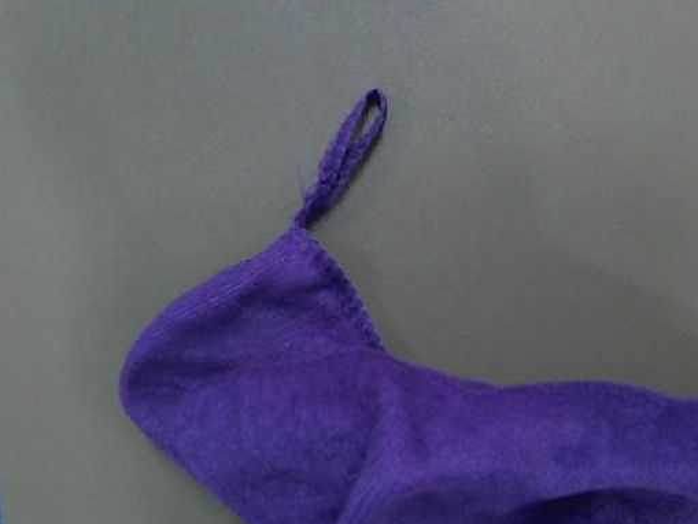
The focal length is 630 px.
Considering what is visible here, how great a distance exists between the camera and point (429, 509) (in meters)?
0.168

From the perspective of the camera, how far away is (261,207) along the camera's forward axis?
195 mm

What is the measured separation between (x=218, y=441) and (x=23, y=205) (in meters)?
0.096

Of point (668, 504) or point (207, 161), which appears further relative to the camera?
point (207, 161)

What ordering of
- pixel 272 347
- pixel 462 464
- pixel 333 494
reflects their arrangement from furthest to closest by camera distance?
1. pixel 272 347
2. pixel 333 494
3. pixel 462 464

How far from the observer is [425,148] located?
0.191 meters

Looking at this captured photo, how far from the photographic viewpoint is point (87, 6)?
195 millimetres

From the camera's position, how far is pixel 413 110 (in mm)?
191

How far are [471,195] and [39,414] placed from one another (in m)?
0.149

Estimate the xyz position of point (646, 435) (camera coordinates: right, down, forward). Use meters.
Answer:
(0.068, 0.040, 0.144)

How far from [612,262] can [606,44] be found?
6.6 centimetres

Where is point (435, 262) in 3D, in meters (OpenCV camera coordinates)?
(0.026, 0.000, 0.193)

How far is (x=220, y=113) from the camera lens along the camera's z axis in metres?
0.194

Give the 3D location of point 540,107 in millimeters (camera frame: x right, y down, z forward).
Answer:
(58, -47, 189)

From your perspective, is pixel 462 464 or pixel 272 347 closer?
pixel 462 464

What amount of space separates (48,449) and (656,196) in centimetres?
20.2

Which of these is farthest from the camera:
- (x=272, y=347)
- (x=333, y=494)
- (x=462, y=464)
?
(x=272, y=347)

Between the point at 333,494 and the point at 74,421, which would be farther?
the point at 74,421

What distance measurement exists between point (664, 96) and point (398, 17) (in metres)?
0.084

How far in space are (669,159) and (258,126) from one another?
0.125 metres

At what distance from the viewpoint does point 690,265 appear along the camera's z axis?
18.9cm

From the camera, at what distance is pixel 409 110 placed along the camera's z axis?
0.627 ft

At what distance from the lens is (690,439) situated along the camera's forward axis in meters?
0.146
